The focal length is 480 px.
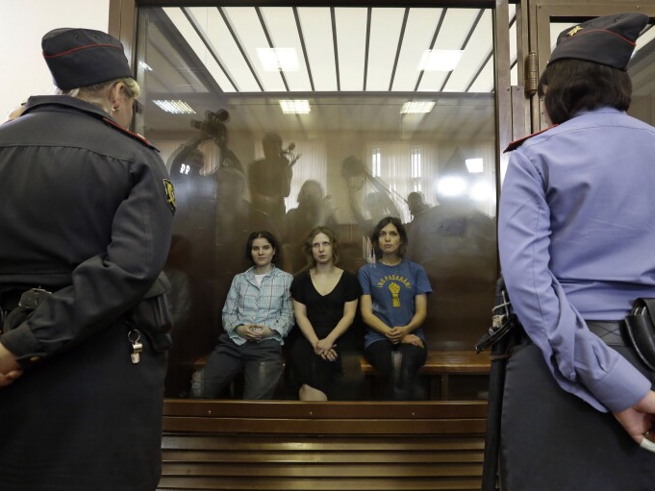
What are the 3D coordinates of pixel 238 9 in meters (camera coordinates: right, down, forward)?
(-0.37, -0.99, 2.01)

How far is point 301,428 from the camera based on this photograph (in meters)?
1.88

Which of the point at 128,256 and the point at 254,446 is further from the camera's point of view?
the point at 254,446

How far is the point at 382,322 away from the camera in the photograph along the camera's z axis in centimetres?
242

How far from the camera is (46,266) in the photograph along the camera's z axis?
1.03 meters

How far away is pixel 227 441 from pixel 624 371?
1.47m

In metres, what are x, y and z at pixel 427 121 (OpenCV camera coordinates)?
(0.55, -0.68, 2.63)

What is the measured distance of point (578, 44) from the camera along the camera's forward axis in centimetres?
100

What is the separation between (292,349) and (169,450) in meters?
0.73

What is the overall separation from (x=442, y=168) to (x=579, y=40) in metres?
1.61

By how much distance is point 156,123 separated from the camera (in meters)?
2.09

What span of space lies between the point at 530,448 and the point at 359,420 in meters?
1.03

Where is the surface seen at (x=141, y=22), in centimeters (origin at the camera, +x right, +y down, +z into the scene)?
(-73, -88, 191)

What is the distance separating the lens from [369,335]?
2.39 metres

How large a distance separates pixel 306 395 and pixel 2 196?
141cm

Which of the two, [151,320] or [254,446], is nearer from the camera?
[151,320]

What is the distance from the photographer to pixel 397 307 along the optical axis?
245 cm

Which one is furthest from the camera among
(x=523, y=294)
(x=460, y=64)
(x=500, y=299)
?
(x=460, y=64)

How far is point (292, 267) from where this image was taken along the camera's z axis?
2.56 metres

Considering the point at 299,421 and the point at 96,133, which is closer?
the point at 96,133

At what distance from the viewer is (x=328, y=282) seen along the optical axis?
2.50 meters

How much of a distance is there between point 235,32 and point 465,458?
2.06m

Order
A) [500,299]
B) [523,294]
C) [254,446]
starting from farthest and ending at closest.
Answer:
[254,446]
[500,299]
[523,294]
